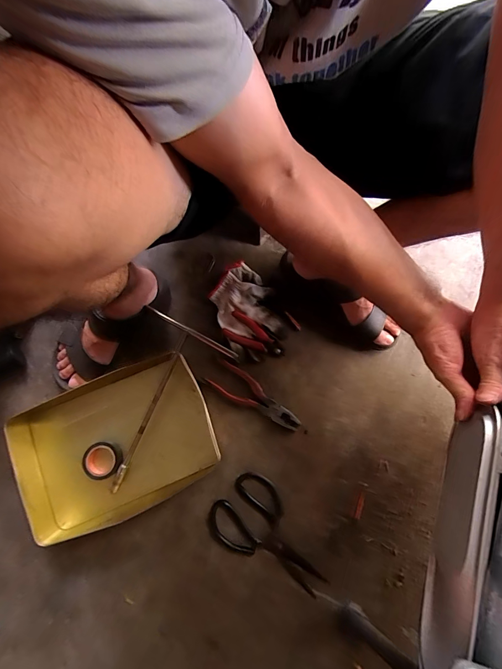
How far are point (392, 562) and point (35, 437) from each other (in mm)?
649

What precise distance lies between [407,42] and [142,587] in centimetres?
81.9

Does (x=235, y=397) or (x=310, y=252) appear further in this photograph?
(x=235, y=397)

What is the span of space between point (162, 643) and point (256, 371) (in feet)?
1.497

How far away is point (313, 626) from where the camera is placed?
49.9 cm

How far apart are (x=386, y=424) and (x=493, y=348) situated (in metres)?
0.288

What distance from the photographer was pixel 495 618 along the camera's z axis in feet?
0.813

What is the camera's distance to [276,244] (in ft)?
2.062

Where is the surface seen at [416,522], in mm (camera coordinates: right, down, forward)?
(286, 324, 533)

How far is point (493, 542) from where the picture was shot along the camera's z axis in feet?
0.878

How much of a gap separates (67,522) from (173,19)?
66.8 centimetres

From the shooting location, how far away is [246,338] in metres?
0.580

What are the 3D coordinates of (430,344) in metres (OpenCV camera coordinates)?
(0.203, 0.012, 0.349)

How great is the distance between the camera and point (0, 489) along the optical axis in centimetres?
53.5

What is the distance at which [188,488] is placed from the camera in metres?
0.529

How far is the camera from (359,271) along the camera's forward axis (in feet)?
1.080

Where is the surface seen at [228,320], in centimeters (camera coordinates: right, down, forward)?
(-4.3, -2.5, 57.3)

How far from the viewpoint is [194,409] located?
0.560 meters

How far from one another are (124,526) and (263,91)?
60.8 cm

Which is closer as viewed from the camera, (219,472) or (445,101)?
(445,101)

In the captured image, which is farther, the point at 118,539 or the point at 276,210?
the point at 118,539
